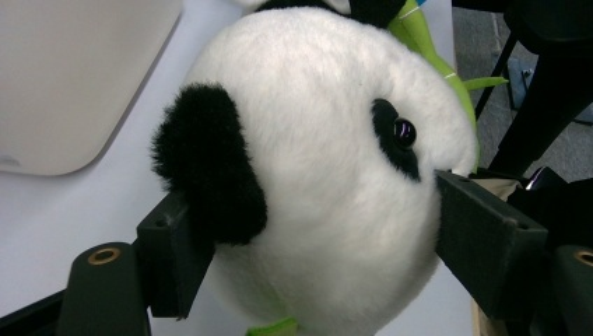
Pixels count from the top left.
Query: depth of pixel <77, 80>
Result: 197 mm
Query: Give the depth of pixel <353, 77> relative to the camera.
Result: 73 mm
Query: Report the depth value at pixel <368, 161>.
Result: 71 mm
